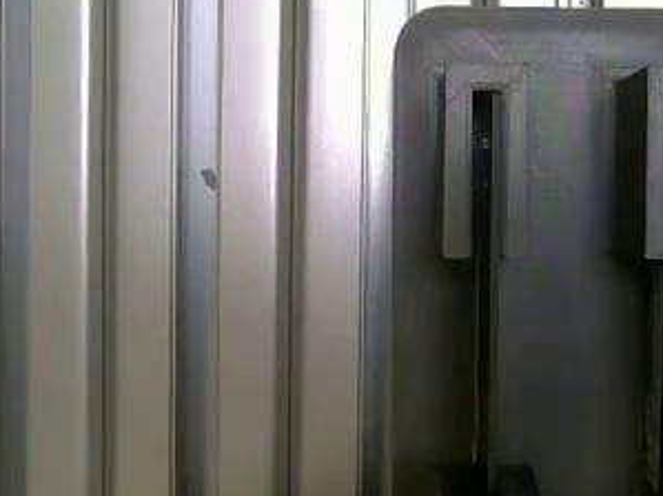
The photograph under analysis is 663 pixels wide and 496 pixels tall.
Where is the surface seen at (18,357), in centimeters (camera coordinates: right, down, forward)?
(-6.7, 2.3, 19.5)

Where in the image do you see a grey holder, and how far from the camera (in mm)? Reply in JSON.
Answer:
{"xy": [573, 417], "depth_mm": 175}

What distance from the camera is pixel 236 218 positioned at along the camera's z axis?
0.189m

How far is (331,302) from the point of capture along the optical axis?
0.617 ft

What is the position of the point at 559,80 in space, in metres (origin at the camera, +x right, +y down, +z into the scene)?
(0.046, -0.034, 0.171)

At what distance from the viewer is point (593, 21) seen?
0.170 m

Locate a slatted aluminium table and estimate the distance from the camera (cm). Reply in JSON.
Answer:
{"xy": [43, 242], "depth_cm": 19.2}

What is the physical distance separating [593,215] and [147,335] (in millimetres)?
97

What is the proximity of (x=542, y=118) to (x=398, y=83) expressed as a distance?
3.0 cm

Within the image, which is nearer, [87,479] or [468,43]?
[468,43]

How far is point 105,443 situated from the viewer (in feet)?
0.637

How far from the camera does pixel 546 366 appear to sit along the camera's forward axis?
0.175 meters

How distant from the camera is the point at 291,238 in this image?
189 millimetres

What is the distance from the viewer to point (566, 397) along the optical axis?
6.89 inches

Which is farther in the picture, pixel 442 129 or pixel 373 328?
pixel 373 328

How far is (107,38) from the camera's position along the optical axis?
190 millimetres

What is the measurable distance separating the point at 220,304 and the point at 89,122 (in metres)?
0.048

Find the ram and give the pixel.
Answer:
(482, 271)

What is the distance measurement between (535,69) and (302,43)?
5.0 cm
